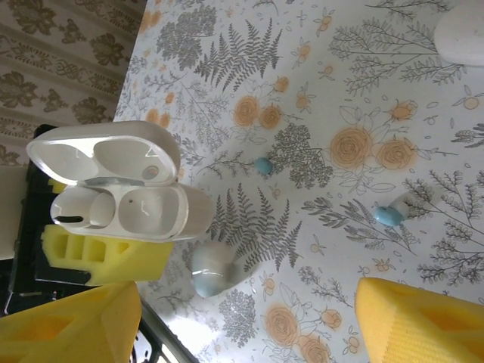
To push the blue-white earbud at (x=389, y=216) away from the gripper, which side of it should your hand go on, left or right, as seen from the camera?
Left.
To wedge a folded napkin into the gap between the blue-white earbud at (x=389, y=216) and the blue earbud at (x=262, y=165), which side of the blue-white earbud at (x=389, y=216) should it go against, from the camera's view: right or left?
Left.
